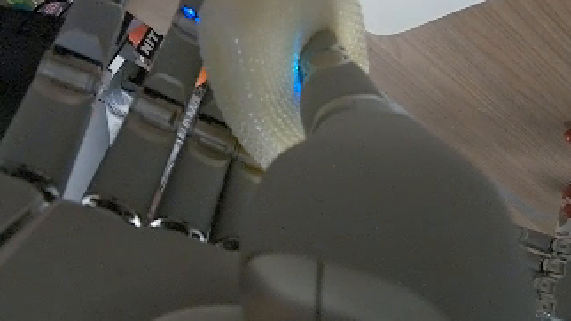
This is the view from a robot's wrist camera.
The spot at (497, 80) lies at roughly 44 centimeters from the camera.
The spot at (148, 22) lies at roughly 62 centimeters from the camera.
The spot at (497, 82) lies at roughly 44 centimeters from the camera.
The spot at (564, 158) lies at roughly 53 centimeters from the camera.
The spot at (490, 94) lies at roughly 47 centimeters from the camera.
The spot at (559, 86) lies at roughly 41 centimeters from the camera.
